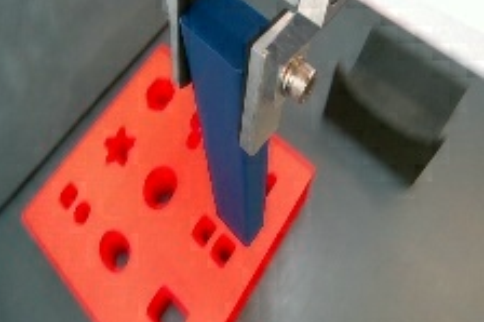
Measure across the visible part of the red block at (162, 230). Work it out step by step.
Physical size ≈ 23.0 cm
Edge pixels: (70, 156), (245, 297)
Size in pixels = √((245 − 70)² + (297 − 156)²) = 225 px
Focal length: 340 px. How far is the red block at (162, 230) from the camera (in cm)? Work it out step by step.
Distance = focal length × physical size / size in pixels = 340 × 23.0 / 225 = 34.8 cm
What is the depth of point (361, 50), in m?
0.441
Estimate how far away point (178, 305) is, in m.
0.336
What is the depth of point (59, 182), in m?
0.383
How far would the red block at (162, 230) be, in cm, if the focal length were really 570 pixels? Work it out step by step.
Distance = focal length × physical size / size in pixels = 570 × 23.0 / 225 = 58.3 cm
